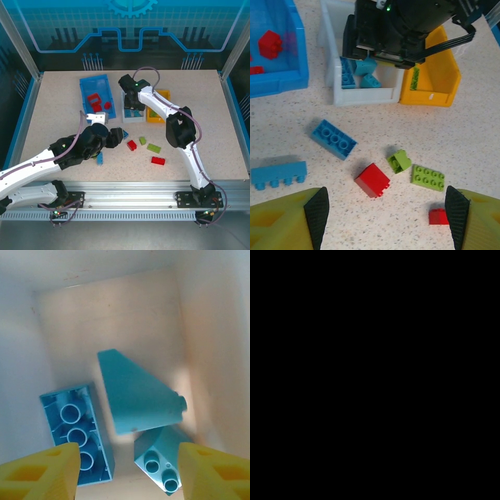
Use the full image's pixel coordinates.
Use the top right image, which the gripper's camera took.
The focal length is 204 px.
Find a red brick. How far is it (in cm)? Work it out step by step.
Position in the image: (373, 180)
Edge pixels: (363, 171), (383, 191)
Size in the image = √((383 - 363)² + (191 - 171)²) = 28 px
Actual size ≈ 4.2 cm
Distance = focal length · actual size / size in the image = 204 · 4.2 / 28 = 30.6 cm
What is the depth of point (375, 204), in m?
0.314
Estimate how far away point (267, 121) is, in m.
0.301
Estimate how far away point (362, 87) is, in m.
0.385
